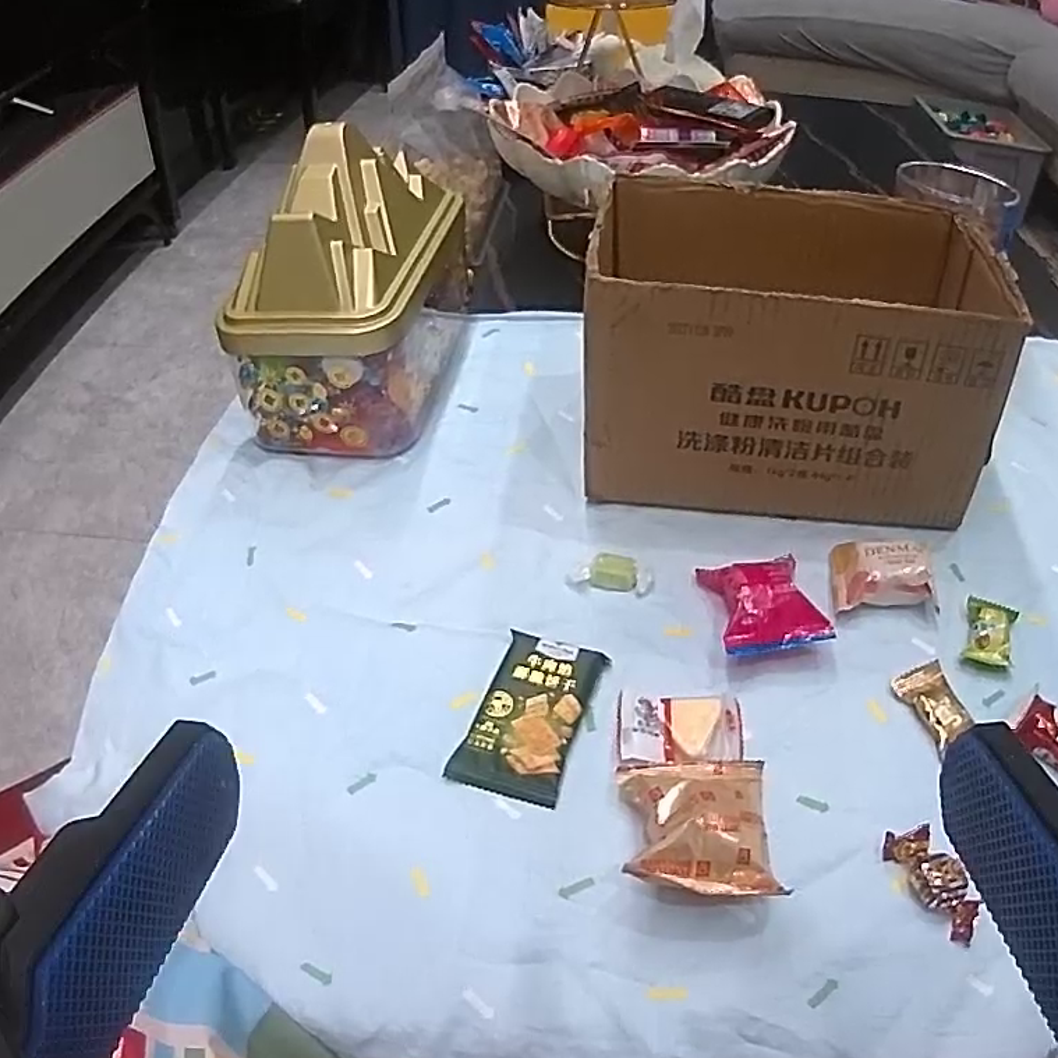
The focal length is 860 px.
> Does the green packet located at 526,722 have a width above 0.082 m?
No.
> To reach the gold-lidded candy jar, which vertical direction in the picture must the green packet travel?
Up.
> To get to the cardboard box located at 781,351, does the light blue cloth located at 317,609 need to travel up or down in the frame?
Up.
> For the gold-lidded candy jar, the stationary target, which direction must the cardboard box located at 781,351 be moved horizontally in the image?
Left.
